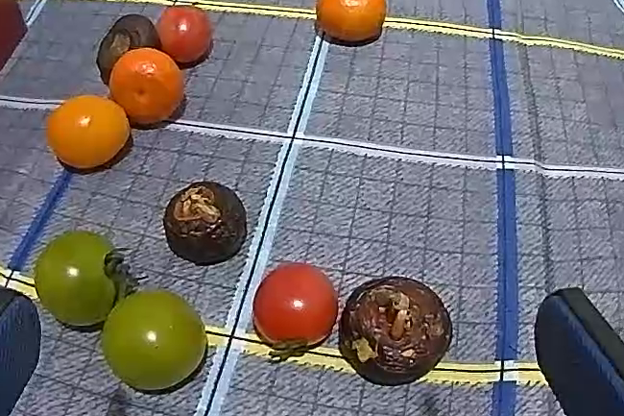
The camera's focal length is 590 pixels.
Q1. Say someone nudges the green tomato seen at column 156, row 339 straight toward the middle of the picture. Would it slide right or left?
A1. Right

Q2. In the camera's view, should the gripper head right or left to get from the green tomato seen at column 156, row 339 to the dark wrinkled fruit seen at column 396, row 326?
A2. Right

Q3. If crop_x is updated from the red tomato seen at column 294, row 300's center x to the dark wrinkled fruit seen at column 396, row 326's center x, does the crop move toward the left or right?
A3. Right

